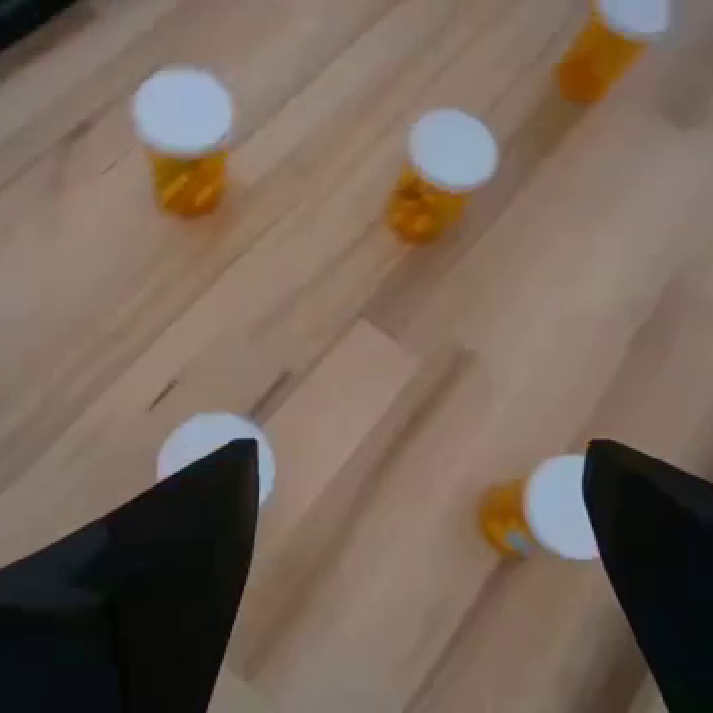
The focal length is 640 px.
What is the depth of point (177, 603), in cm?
7.1
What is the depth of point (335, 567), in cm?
31.2
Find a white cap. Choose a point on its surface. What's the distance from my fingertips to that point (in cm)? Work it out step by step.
Where the fingertips would meet: pixel (434, 474), depth: about 11.0 cm
White cap: pixel (452, 139), depth: about 32.3 cm
Ahead = object depth - fingertip depth = 32.3 - 11.0 = 21.3 cm
Right of the fingertips: about 2.9 cm
Down from the fingertips: about -13.1 cm
Distance = sqrt(ahead^2 + right^2 + down^2) = sqrt(21.3^2 + 2.9^2 + (-13.1)^2) = 25.2 cm
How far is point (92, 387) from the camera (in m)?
0.313
